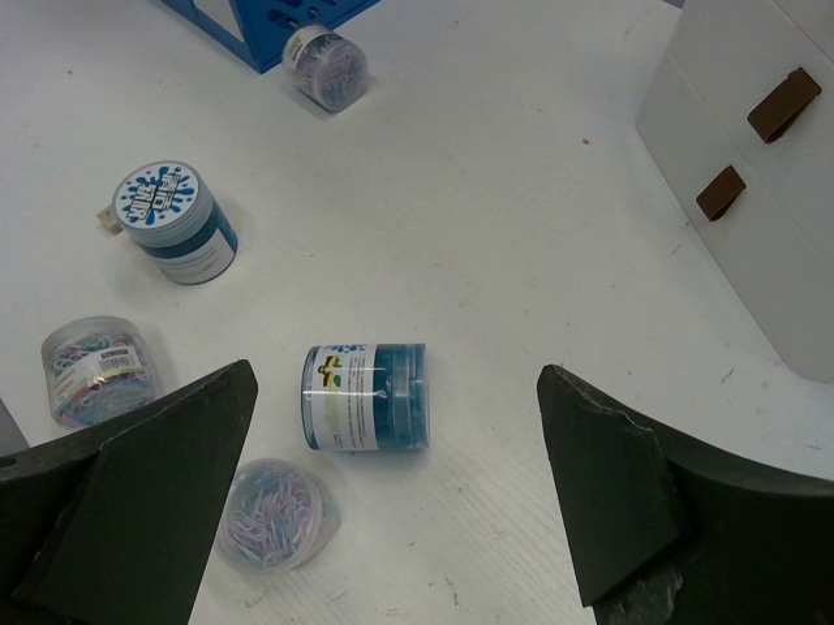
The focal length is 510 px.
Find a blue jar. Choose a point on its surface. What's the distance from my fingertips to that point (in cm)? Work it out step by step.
Where the fingertips would meet: at (395, 377), depth: about 14.9 cm
Blue jar: at (365, 396), depth: about 28.5 cm
Ahead = object depth - fingertip depth = 28.5 - 14.9 = 13.6 cm
Right of the fingertips: about -2.3 cm
Down from the fingertips: about 2.6 cm
Total distance = sqrt(ahead^2 + right^2 + down^2) = sqrt(13.6^2 + (-2.3)^2 + 2.6^2) = 14.0 cm
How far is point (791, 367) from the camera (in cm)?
34.3
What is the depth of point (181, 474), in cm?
10.5
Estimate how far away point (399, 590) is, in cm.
29.5
